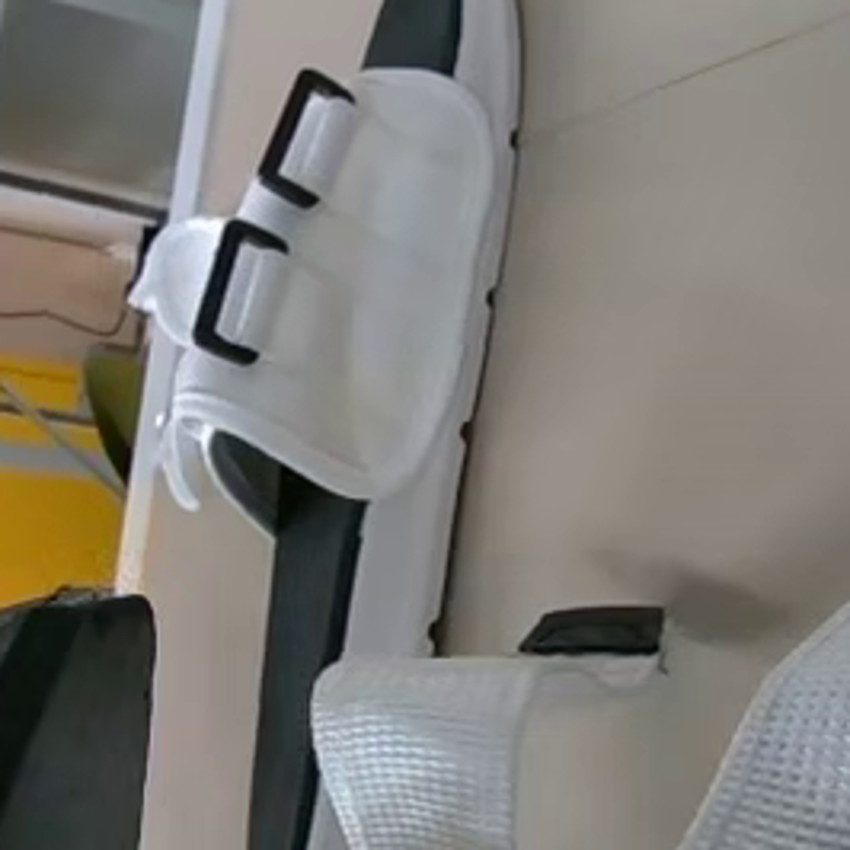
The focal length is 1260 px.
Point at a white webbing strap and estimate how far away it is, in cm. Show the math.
Location: (317, 308)
Edges: (275, 459), (340, 91)
Size in pixels = √((340 − 275)² + (459 − 91)²) = 374 px
Real size ≈ 9.2 cm
Distance = focal length × real size ÷ size in pixels = 1260 × 9.2 ÷ 374 = 31.0 cm
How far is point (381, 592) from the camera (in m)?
0.307
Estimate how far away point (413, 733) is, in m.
0.140
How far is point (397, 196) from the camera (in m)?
0.305
